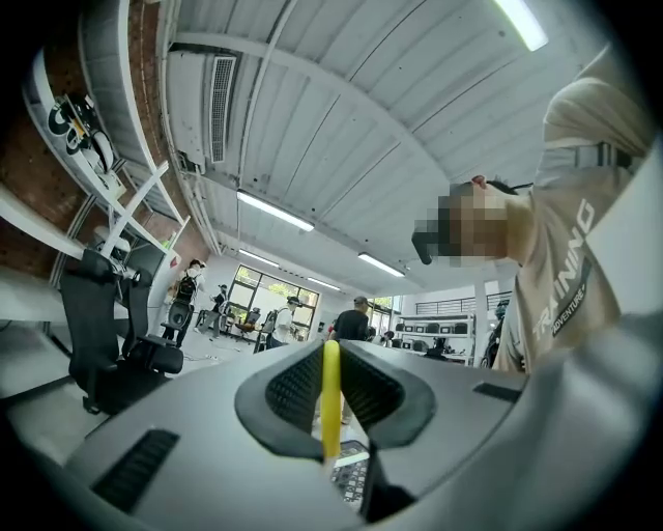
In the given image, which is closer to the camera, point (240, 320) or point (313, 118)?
point (313, 118)

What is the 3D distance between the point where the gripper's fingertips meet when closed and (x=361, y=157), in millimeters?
1922

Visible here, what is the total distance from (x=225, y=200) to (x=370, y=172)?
2.807 metres

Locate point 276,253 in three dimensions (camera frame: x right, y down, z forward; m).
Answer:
(-1.471, -0.299, 4.172)

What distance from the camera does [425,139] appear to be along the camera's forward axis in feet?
3.743

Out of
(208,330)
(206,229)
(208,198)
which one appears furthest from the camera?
(208,330)

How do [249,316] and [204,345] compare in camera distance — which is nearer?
[204,345]

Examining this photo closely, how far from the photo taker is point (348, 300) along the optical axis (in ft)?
19.670

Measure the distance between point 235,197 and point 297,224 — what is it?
1503mm

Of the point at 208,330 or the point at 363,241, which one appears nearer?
the point at 363,241

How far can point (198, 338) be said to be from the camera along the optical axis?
3.012 metres

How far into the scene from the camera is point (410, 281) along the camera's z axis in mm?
3755

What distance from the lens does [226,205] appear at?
2.861 metres

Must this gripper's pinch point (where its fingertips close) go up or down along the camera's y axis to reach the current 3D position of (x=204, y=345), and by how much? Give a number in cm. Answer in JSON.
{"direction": "down", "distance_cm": 180.2}

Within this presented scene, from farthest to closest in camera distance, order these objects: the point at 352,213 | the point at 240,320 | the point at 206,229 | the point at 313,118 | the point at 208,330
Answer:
the point at 240,320 > the point at 208,330 > the point at 206,229 > the point at 352,213 > the point at 313,118

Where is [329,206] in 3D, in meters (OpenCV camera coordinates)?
(0.007, -0.905, 2.372)

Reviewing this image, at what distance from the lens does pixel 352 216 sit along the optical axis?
96.82 inches

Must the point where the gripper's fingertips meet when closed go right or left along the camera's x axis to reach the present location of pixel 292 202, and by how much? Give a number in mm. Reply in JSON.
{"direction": "left", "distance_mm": 622}

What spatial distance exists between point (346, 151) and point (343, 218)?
114.3 cm

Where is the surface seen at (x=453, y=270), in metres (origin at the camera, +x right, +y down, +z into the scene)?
(2.846, 0.133, 3.052)

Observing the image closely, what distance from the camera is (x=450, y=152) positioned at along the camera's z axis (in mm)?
1155

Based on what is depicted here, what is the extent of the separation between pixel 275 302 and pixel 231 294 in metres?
1.596

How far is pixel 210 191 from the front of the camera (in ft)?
8.196

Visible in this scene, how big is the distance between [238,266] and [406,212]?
17.901 ft

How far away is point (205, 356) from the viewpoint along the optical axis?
226.1 centimetres

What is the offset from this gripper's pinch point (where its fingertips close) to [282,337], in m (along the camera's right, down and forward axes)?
(-0.796, 1.171, 2.306)

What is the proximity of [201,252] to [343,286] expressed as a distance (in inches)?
186.45
